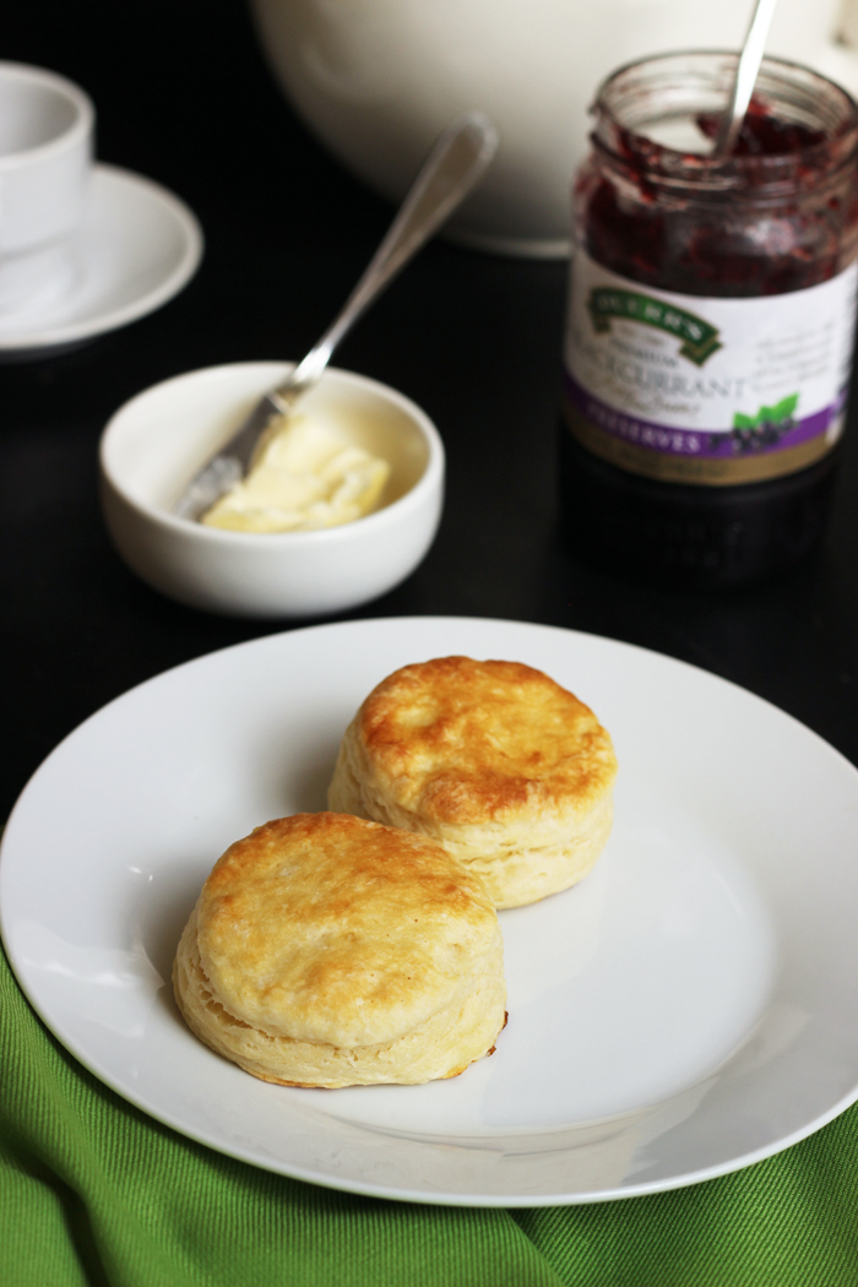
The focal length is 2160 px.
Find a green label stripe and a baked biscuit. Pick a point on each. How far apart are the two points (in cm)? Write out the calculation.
Green label stripe: pixel (653, 316), depth ≈ 53.7 cm
Baked biscuit: pixel (341, 955), depth ≈ 43.0 cm
Gap in the image plane ≈ 16.1 cm
Depth gap = 53.7 − 43.0 = 10.7 cm
Total distance = √(gap in the image plane² + depth gap²) = √(16.1² + 10.7²) = 19.3 cm
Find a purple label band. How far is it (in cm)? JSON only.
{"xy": [702, 435], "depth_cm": 54.8}
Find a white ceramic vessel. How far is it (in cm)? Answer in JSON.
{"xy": [265, 558], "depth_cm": 54.1}
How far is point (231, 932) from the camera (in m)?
0.435
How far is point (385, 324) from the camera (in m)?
0.697
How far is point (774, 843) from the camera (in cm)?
49.2
